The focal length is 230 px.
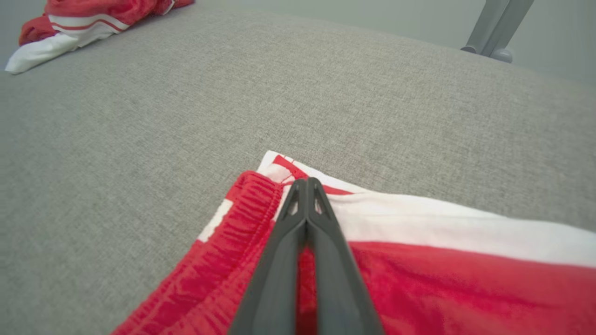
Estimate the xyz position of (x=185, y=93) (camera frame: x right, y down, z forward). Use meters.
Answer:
(-0.089, -0.058, 0.180)

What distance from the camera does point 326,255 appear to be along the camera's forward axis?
6.6cm

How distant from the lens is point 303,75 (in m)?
0.183

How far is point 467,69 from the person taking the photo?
0.608 feet

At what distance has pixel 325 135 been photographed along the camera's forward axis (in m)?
0.143

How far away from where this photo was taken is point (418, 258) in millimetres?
87

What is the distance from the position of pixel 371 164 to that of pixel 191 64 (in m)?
0.182

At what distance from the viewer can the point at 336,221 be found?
3.07 inches

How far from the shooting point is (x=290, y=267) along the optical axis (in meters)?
0.065

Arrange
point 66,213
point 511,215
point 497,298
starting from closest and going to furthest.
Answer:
1. point 497,298
2. point 511,215
3. point 66,213

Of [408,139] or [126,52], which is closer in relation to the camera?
[408,139]

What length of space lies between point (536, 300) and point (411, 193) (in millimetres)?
59

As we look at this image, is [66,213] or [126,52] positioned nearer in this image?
[66,213]

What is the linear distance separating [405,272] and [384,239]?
0.046 ft

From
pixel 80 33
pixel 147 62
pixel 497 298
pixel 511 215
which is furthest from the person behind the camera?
pixel 80 33

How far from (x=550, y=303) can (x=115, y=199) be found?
0.657 feet

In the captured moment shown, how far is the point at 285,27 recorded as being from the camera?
24.9 centimetres

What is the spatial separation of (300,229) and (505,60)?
594 mm

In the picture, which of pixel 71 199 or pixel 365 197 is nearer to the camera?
pixel 365 197

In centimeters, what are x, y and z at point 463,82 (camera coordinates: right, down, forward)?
(12.7, -6.4, 17.3)

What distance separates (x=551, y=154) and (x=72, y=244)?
0.269m

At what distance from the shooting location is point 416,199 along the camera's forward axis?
0.104 metres

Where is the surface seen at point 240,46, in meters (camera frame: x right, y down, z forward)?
(-0.056, -0.116, 0.221)
